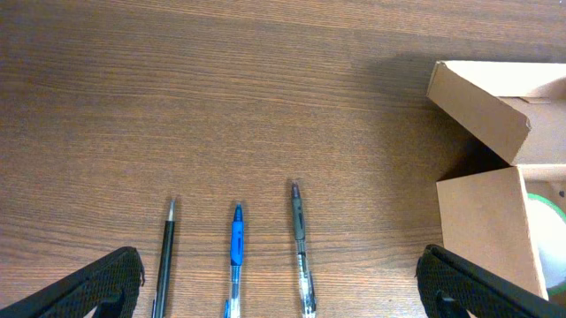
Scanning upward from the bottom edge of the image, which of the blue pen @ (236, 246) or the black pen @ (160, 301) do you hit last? the blue pen
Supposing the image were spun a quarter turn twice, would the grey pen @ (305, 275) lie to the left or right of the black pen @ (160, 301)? left
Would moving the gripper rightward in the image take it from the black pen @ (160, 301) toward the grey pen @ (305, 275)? yes
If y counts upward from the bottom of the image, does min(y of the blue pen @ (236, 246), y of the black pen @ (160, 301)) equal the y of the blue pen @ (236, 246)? no
